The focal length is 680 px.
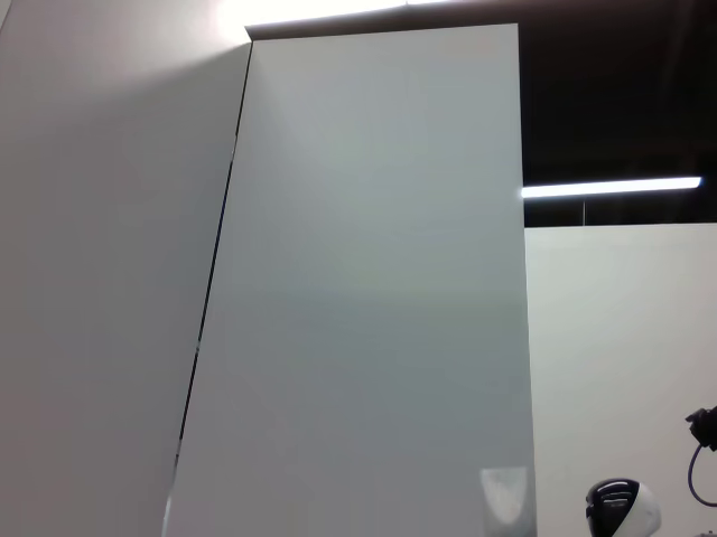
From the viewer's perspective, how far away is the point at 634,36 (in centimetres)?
295.2

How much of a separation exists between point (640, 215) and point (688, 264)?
78.2 cm

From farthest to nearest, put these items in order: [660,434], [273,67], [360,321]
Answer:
[660,434] → [273,67] → [360,321]

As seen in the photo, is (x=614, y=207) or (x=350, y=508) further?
(x=614, y=207)

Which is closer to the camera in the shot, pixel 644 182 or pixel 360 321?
pixel 360 321

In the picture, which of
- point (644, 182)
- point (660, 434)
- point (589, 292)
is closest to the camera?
point (660, 434)

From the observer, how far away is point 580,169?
149.85 inches

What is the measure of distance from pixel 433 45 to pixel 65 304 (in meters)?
0.643

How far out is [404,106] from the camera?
37.53 inches

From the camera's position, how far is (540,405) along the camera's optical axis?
2.912 meters

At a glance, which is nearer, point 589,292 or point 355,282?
point 355,282

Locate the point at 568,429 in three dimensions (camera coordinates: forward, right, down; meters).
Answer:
(2.847, 0.903, 0.656)

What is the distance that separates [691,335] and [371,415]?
2617mm

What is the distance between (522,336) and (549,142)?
3099mm

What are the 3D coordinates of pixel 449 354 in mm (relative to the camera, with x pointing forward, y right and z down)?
(783, 114, 96)

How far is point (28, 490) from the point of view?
0.559m

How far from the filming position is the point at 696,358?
290.0 cm

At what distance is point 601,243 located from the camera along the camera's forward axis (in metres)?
3.215

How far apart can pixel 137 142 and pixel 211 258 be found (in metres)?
0.203

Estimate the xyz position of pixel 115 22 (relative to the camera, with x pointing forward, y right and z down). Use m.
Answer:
(0.712, -0.242, -0.257)

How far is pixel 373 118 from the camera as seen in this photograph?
95.4cm

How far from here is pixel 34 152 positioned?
0.585 metres

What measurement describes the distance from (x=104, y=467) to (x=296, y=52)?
0.661m
